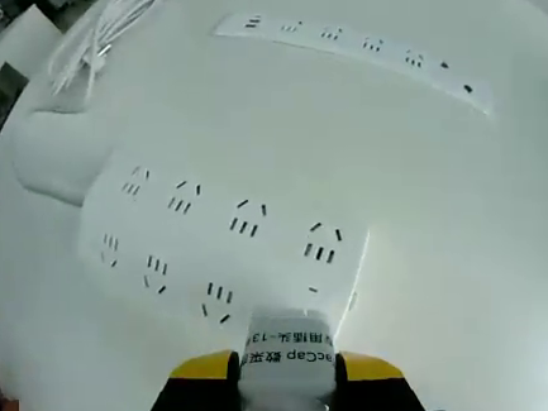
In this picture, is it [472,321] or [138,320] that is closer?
[472,321]

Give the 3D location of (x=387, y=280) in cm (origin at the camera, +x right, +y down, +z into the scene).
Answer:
(7.6, 4.8, 16.1)

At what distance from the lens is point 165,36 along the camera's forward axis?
0.868 ft

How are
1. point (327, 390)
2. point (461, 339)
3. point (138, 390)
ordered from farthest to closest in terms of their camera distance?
point (138, 390)
point (461, 339)
point (327, 390)

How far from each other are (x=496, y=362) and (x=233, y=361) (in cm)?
20.7

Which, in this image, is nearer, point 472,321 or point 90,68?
point 472,321

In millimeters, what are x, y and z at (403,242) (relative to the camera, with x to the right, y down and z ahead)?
(88, 23, 166)

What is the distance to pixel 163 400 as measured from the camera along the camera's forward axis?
0.063m

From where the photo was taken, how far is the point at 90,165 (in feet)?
0.742

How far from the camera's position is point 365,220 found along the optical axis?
17.3 cm

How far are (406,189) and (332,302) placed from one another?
97 millimetres

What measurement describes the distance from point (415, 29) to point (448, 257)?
24.8 cm

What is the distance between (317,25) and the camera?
0.232m

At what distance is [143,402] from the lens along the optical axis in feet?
0.517

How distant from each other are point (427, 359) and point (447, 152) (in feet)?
0.525

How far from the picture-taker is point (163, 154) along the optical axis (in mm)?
210

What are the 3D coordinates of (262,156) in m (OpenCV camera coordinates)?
(-0.009, -0.037, 0.196)

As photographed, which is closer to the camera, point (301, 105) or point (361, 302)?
point (361, 302)

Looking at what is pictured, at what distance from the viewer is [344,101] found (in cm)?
20.1

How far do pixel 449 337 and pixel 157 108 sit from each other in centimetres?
31.4

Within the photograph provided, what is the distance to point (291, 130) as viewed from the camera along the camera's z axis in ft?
0.653

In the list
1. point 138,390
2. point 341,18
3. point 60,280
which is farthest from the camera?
point 341,18

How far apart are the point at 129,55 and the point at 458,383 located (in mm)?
482
